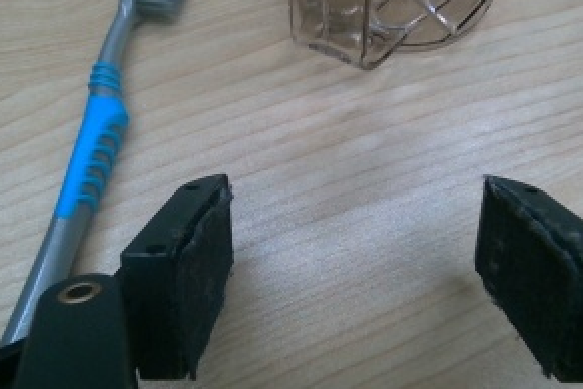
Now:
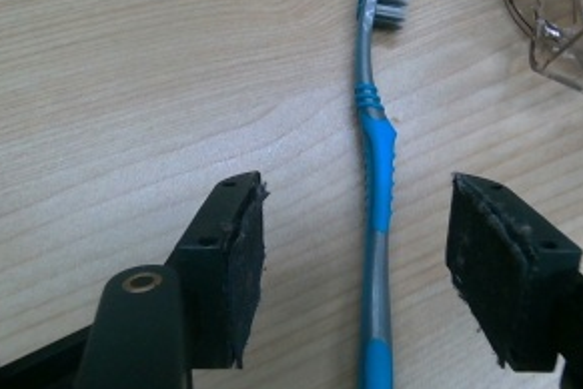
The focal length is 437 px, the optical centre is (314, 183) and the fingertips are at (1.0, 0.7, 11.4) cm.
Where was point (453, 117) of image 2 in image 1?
[217, 102]
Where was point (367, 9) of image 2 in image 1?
out of view
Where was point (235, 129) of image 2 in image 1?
out of view
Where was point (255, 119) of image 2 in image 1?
out of view
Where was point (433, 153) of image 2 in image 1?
[182, 140]
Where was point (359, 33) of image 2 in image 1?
[117, 17]
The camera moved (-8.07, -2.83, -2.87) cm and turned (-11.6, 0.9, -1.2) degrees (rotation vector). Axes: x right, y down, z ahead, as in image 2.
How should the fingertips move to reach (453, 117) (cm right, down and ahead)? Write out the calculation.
Same point in image 1: (217, 102)
Lens distortion: small
Without the rotation = (217, 102) rotated by (11.6, -0.9, 1.2) degrees = (206, 3)
Parallax in x = 206 - 453 = -247 px
Pixels from centre = 206 - 314 = -108 px
Depth = (focal length · move right - pixels from centre · move ahead) / parallax = (437 · (-8.07) - (-108) · (-2.87)) / (-247) = (-3526.59 - 309.96) / (-247) = -3836.55 / (-247) = 15.5 cm
Right of the camera = (x - centre x) · depth / focal length = (453 - 314) · 15.5 / 437 = 4.9 cm
Down from the camera = (y - centre y) · depth / focal length = (117 - 183) · 15.5 / 437 = -2.3 cm
From the fingertips = (right, down, depth) - fingertips = (4.9, -2.3, 15.5) - (1.0, 0.7, 11.4) = (3.9, -3.0, 4.1) cm
Between the fingers? no
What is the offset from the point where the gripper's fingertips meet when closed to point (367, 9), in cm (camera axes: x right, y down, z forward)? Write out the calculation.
Same point in image 1: out of view, so can't triangulate
Estimated depth ≈ 15.4 cm
Right of the camera = (x - centre x) · depth / focal length = (367 - 314) · 15.4 / 437 = 1.9 cm
Down from the camera = (y - centre y) · depth / focal length = (9 - 183) · 15.4 / 437 = -6.1 cm
From the fingertips = (right, down, depth) - fingertips = (1.9, -6.1, 15.4) - (1.0, 0.7, 11.4) = (0.9, -6.8, 4.0) cm
Between the fingers? no
